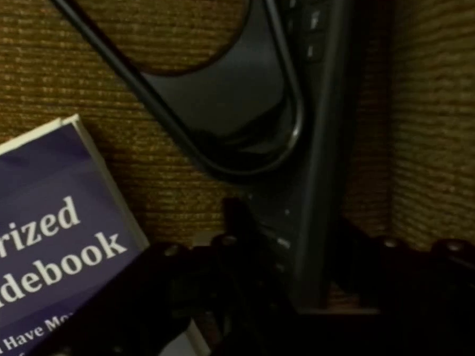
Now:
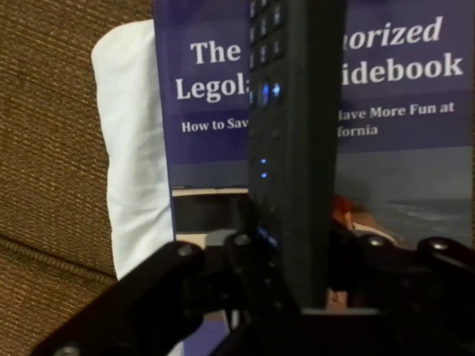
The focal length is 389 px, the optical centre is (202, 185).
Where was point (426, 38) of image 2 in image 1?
[65, 224]
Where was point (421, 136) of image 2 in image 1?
hidden
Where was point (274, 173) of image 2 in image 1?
moved
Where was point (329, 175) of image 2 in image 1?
moved
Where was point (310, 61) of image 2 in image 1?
moved
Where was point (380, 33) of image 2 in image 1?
[8, 237]
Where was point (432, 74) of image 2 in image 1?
[92, 262]
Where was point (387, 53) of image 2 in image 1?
[29, 257]
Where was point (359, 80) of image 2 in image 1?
[13, 298]
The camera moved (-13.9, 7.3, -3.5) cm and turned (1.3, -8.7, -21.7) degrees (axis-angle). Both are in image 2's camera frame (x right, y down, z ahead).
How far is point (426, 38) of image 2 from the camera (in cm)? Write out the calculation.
Match in image 1: (65, 224)
Lens distortion: small
With the camera's turn undone = (65, 224) rotated by (-1.3, 8.7, 21.7) degrees = (121, 190)
Disparity in x = 121 − 426 = -305 px
Pixels from centre = 121 − 202 = -81 px
Depth = (focal length × move right − pixels from centre × move ahead) ÷ disparity = (389 × (-13.9) − (-81) × (-3.5)) ÷ (-305) = (-5407.1 − 283.5) ÷ (-305) = -5690.6 ÷ (-305) = 18.7 cm
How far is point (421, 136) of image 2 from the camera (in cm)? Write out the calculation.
Match in image 1: hidden, so can't triangulate
Depth by eye ≈ 19.3 cm
